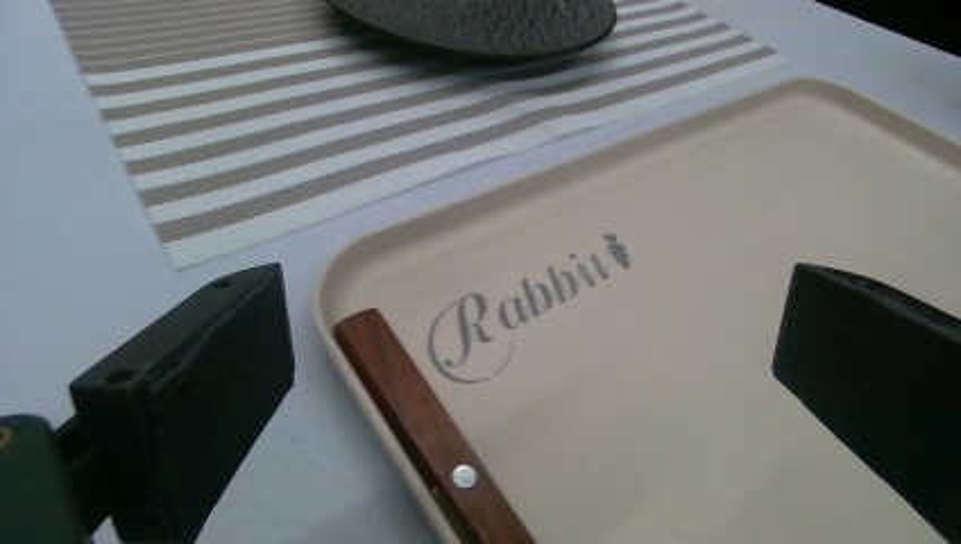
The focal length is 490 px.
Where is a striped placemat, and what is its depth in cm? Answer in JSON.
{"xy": [282, 119], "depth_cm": 24.4}
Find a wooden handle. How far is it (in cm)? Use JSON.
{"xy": [486, 522], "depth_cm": 12.0}
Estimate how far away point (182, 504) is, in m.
0.060
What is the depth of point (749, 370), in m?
0.179
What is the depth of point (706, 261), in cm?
21.4
